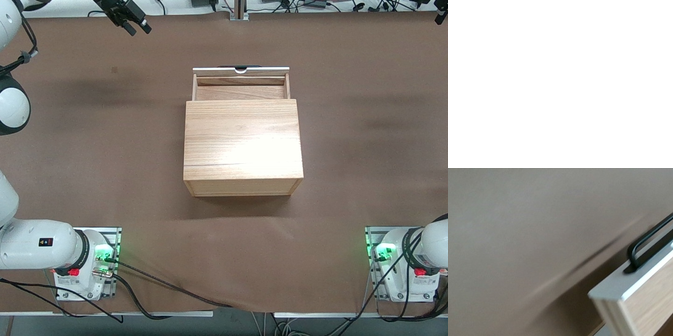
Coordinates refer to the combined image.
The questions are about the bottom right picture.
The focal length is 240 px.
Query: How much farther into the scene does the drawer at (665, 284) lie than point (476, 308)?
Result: around 61 mm
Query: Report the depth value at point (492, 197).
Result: around 422 mm
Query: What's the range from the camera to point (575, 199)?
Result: around 507 mm
